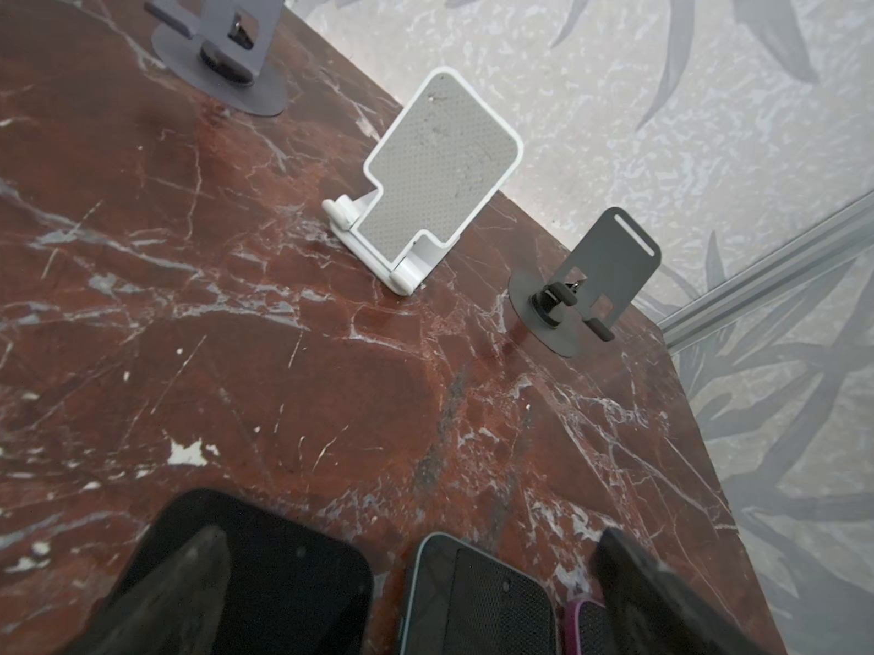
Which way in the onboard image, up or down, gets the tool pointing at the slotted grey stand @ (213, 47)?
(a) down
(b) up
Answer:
(b)
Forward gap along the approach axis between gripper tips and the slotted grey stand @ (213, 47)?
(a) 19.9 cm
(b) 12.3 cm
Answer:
(a)
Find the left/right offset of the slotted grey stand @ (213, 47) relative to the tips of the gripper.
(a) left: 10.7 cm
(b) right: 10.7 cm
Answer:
(a)
